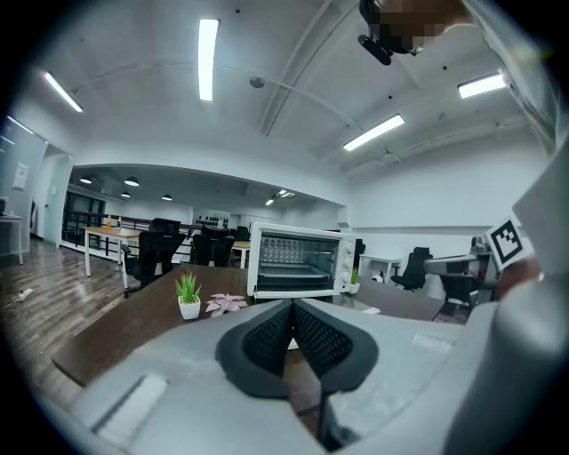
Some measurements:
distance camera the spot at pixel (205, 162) Around 2.12 m
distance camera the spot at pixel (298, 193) Around 2.92 m
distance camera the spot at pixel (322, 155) Around 2.81 m
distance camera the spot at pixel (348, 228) Around 3.34 m
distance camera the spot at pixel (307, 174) Around 2.88 m
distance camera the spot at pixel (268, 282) Around 0.48 m
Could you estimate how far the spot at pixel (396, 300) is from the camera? Around 0.43 m
